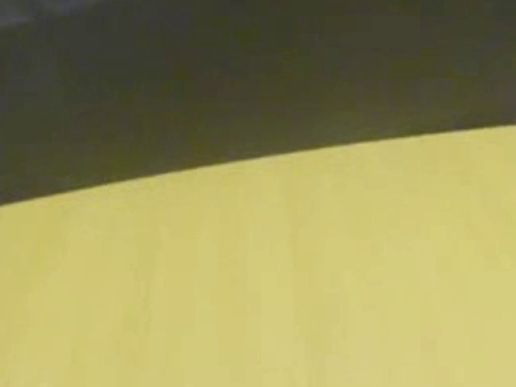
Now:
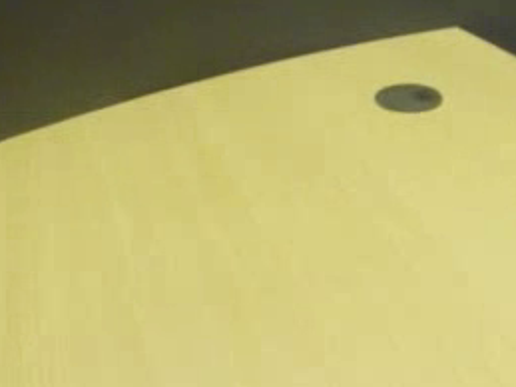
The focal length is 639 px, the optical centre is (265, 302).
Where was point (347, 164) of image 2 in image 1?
out of view
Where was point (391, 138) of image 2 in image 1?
out of view
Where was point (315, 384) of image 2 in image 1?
out of view
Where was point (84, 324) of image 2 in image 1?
[398, 373]
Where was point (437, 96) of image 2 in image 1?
out of view
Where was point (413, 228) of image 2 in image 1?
out of view
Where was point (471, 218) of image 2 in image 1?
out of view
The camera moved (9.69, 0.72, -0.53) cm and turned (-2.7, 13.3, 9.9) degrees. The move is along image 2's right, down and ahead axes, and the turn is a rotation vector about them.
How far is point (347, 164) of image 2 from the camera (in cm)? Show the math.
Match in image 1: out of view, so can't triangulate
Depth by eye: about 41.9 cm
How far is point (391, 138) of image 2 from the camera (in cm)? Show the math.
Match in image 1: out of view, so can't triangulate
Depth by eye: about 43.9 cm
